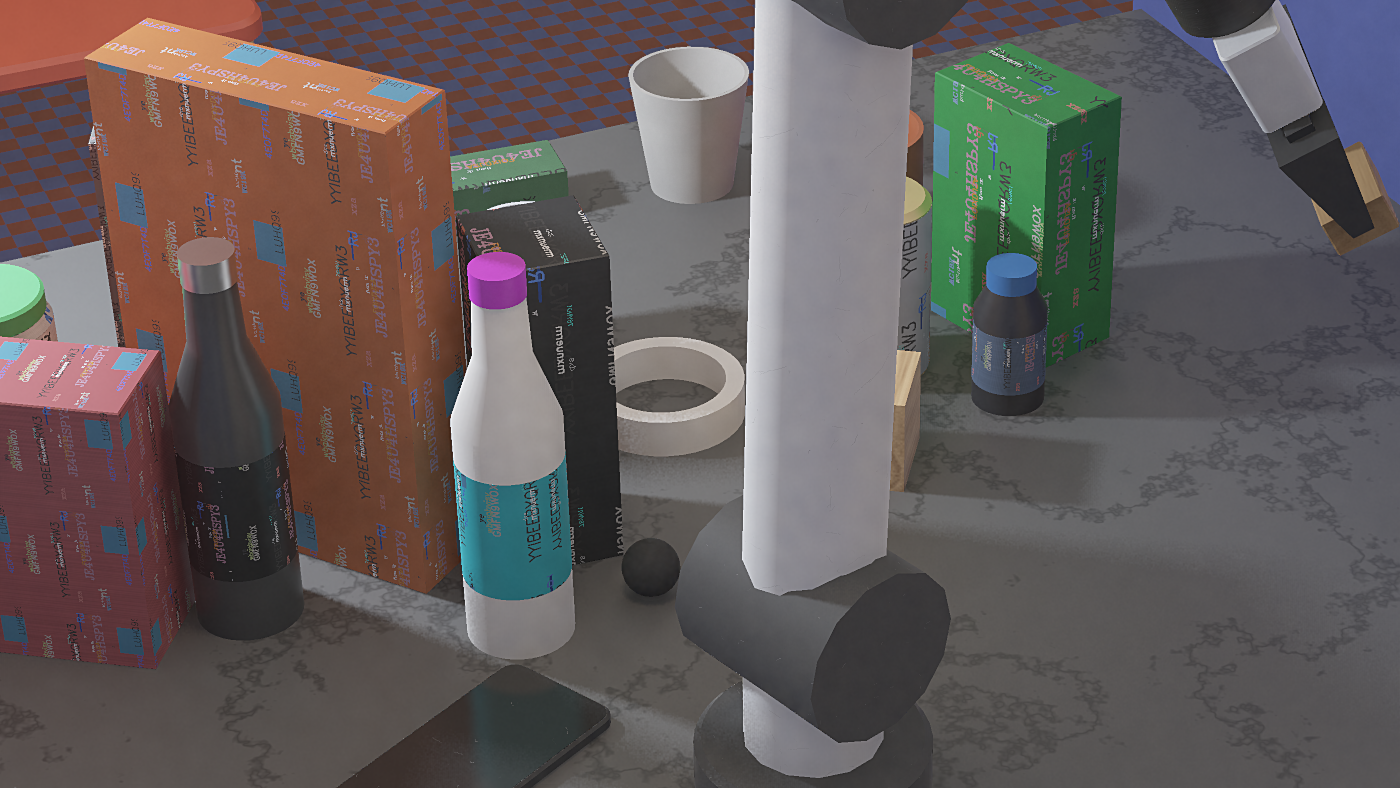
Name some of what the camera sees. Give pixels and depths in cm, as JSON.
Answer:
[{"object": "bottle", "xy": [510, 476], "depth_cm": 164.4}, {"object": "ball", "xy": [650, 567], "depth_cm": 173.4}]

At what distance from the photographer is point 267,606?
5.650ft

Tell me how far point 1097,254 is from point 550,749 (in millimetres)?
521

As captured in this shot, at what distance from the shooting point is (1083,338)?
1.959 m

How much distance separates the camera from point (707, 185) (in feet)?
6.989

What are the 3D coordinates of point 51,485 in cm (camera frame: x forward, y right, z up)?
(165.4, -34.3, -4.8)

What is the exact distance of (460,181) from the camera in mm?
2099

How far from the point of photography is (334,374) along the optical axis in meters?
1.712

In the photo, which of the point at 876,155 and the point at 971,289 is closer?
the point at 876,155

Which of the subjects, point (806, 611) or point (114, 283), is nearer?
point (806, 611)

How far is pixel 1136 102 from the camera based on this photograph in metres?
2.249

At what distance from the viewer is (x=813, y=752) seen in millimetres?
1554

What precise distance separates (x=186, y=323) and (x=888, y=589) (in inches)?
16.18

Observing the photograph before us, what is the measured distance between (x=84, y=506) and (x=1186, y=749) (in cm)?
59.4

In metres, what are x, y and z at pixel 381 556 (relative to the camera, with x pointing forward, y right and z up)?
(1.765, -0.180, -0.092)

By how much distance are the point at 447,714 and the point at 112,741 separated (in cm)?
17.8

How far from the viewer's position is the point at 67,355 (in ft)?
5.479

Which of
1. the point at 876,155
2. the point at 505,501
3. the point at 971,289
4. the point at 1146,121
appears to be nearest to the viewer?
the point at 876,155
